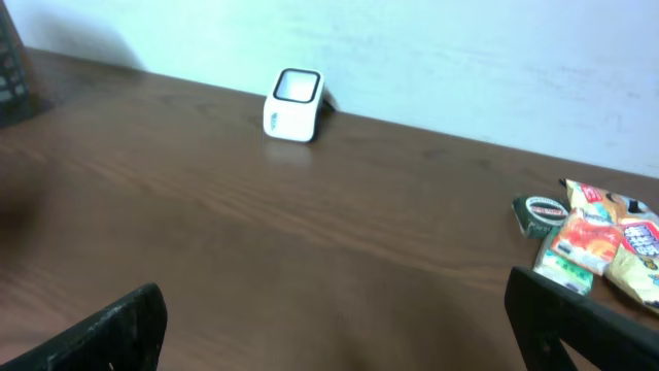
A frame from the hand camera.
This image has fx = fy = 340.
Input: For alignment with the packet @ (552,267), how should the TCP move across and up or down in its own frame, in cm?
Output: Right 25.1 centimetres; down 16.8 centimetres
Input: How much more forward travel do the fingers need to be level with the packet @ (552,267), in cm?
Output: Approx. 22.9 centimetres
